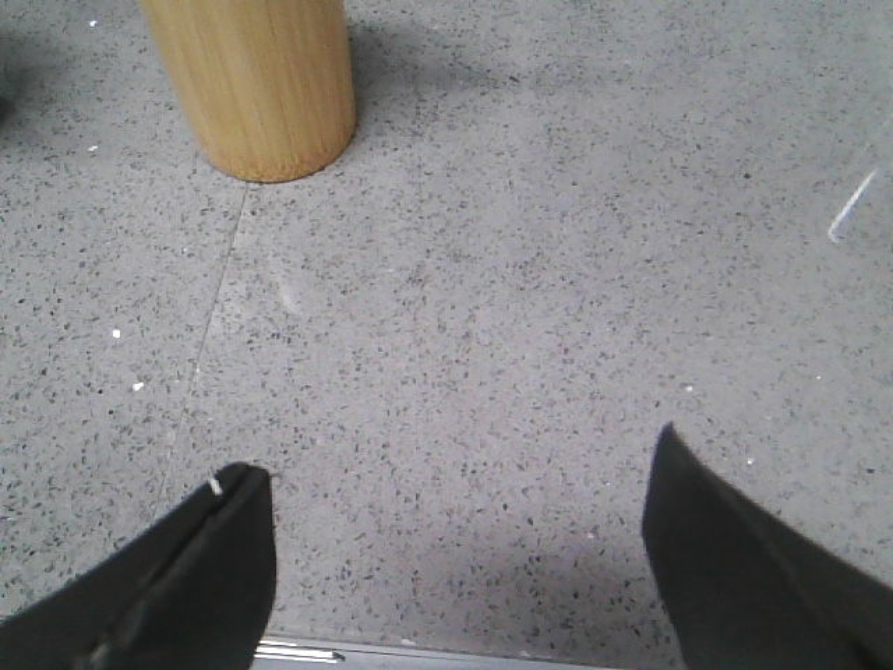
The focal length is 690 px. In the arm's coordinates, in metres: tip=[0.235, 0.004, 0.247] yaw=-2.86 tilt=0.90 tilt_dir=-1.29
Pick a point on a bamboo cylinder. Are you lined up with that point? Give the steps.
Bamboo cylinder: pixel (258, 69)
Spot straight below the gripper: (462, 622)
Gap right in the image ~ -0.075 m
Gap up in the image ~ 0.194 m
Image right, in the arm's axes = (cos(yaw), sin(yaw)) = (cos(-2.86), sin(-2.86)) = (-0.961, -0.278)
Image up, in the arm's axes = (-sin(yaw), cos(yaw)) = (0.278, -0.961)
Move = gap right * image right + gap up * image up = -0.075 * (-0.961, -0.278) + 0.194 * (0.278, -0.961) = (0.126, -0.166) m
Target = tip + move = (0.235, 0.004) + (0.126, -0.166) = (0.361, -0.162) m
Distance to move = sqrt(0.126**2 + (-0.166)**2) = 0.208 m
Lined up (within 0.02 m)? 0.208 >= 0.02, so no
